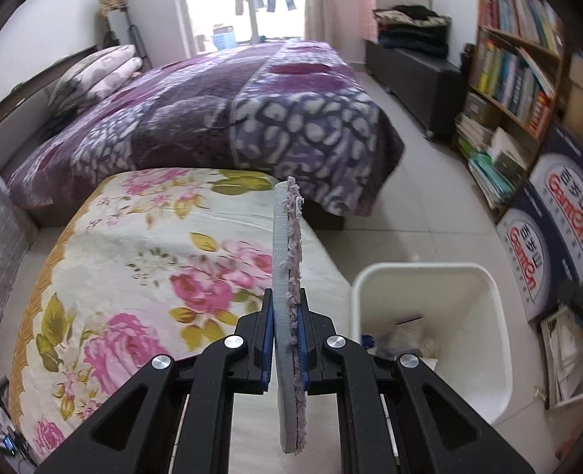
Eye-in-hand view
### How much distance lies between pixel (260, 250) and pixel (308, 199), point to point in cm?
roughly 21.1 centimeters

### Now determine: pixel (260, 250) or pixel (444, 217), which is farther from the camera?
pixel (444, 217)

### need distance pixel (267, 143) to pixel (341, 279)
Give it in cm.
roughly 27.9 centimeters

### How much further from the lens than pixel (341, 279) is pixel (267, 143) in cm?
roughly 13.7 centimeters

### Tell me the distance between pixel (407, 296) and pixel (199, 244). Give it in cm.
roughly 29.9 centimeters

### For this photo, is pixel (308, 199) or pixel (199, 244) closer to the camera?
pixel (199, 244)

